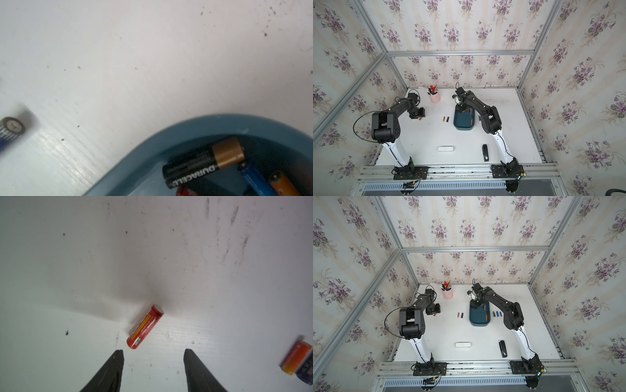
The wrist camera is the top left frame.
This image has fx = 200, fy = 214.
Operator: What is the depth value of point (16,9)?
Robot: 13.7 centimetres
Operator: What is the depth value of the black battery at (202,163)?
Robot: 11.3 centimetres
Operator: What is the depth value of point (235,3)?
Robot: 11.5 centimetres
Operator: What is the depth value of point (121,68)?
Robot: 12.7 centimetres
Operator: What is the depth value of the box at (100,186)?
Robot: 6.7 centimetres
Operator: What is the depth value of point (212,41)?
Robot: 11.8 centimetres
